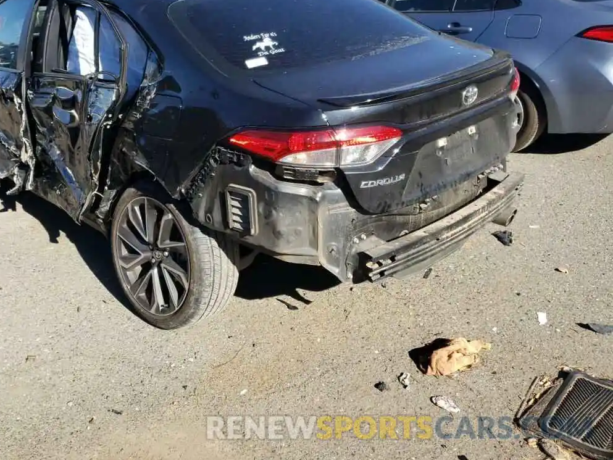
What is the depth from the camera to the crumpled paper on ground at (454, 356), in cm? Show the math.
Opposite edges: (426, 369), (491, 347)
Real size parallel to the image plane ~ 31.6 cm
Size in pixels = sqrt((491 - 426)**2 + (369 - 347)**2) = 69 px
Focal length ~ 660 px
Distance = focal length * real size / size in pixels = 660 * 31.6 / 69 = 302.3 cm
